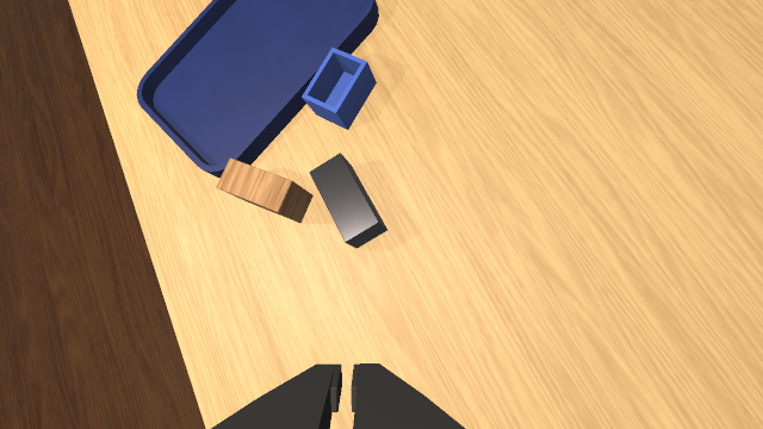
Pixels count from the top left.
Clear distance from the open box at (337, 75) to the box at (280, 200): 4 inches
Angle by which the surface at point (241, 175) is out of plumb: 90 degrees
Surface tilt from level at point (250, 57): 0 degrees
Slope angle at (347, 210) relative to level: 0 degrees
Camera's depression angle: 71 degrees
